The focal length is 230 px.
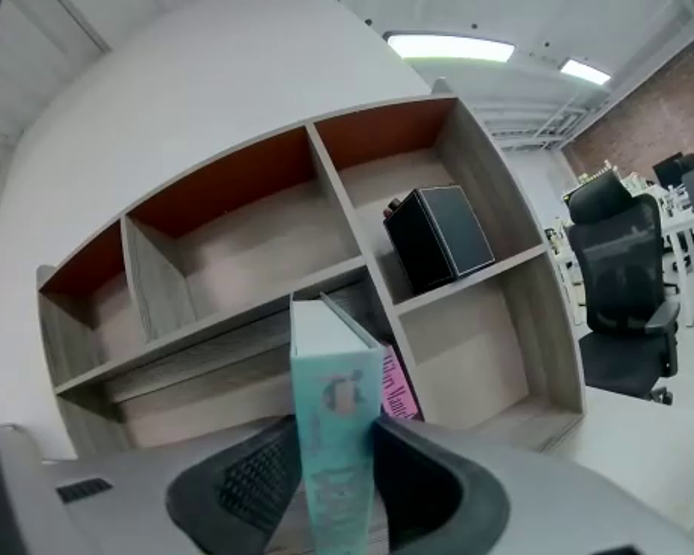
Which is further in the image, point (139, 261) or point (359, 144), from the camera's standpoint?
point (359, 144)

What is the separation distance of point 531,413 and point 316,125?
1.898 ft

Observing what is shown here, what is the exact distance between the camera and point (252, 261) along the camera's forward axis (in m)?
0.386

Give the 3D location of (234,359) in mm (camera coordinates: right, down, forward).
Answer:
(-190, 136, 344)

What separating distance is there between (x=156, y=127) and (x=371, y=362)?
0.751 meters

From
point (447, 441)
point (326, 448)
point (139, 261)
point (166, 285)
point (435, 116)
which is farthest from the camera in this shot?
point (435, 116)

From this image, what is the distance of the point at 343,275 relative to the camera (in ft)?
0.889

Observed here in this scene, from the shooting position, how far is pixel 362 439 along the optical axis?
95 mm

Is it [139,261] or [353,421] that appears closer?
[353,421]

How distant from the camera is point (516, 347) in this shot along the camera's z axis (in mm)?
371

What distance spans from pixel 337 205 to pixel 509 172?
0.257 meters

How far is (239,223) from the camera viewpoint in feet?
1.304

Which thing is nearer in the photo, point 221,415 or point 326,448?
point 326,448

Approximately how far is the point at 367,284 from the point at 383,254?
0.368ft

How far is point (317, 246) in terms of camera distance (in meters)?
0.393

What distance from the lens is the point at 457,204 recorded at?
0.278 m

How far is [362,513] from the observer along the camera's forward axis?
9.4cm

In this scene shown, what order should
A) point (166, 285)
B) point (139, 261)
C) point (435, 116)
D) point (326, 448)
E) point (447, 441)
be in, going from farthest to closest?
point (435, 116), point (166, 285), point (139, 261), point (326, 448), point (447, 441)

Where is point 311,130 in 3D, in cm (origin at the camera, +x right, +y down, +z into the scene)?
(-4.6, -20.0, 28.6)

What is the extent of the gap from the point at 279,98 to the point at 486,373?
71.8 cm

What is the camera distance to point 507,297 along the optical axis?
1.237ft

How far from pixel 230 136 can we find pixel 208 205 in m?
0.197

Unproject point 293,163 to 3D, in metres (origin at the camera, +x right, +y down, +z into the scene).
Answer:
(-0.085, -0.188, 0.355)
